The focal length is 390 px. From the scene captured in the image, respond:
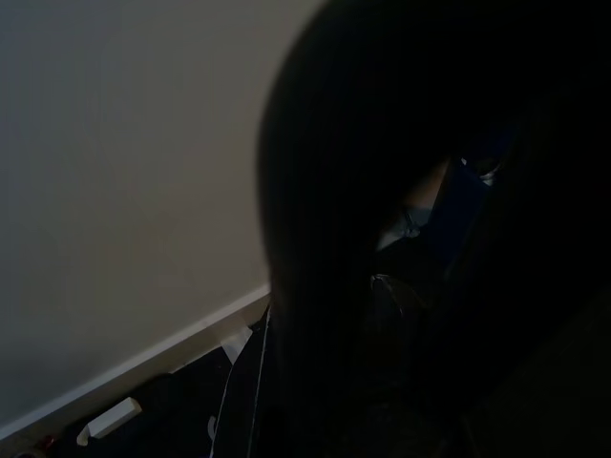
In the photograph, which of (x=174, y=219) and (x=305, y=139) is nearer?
(x=305, y=139)

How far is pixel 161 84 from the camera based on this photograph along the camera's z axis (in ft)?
1.16

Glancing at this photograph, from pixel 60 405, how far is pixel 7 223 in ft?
1.08

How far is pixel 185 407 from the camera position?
617 mm

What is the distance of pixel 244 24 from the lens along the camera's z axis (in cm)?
36.4

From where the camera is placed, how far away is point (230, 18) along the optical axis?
1.157 feet

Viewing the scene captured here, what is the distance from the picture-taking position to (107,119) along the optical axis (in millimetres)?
347

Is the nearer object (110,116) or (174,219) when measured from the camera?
(110,116)

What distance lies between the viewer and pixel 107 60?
316 millimetres

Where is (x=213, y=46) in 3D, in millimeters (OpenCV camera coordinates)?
(-86, -167, 360)

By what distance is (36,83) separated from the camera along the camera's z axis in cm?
29.9

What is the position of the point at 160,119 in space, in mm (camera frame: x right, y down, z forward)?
(-141, -103, 376)

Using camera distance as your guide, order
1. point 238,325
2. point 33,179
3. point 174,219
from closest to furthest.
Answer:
1. point 33,179
2. point 174,219
3. point 238,325

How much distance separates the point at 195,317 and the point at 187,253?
0.510 feet

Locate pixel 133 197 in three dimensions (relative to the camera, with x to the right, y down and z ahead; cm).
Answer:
(-18.4, -3.0, 41.2)

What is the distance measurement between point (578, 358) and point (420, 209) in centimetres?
81.0

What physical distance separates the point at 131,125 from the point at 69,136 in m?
0.05

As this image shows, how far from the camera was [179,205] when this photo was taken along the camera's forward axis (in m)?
0.46

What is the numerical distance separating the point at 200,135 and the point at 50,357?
34.7 cm

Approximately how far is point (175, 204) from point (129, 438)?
0.38 meters

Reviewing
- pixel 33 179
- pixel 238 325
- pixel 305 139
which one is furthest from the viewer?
pixel 238 325

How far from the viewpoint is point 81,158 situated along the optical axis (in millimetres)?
356

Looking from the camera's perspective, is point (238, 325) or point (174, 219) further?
point (238, 325)
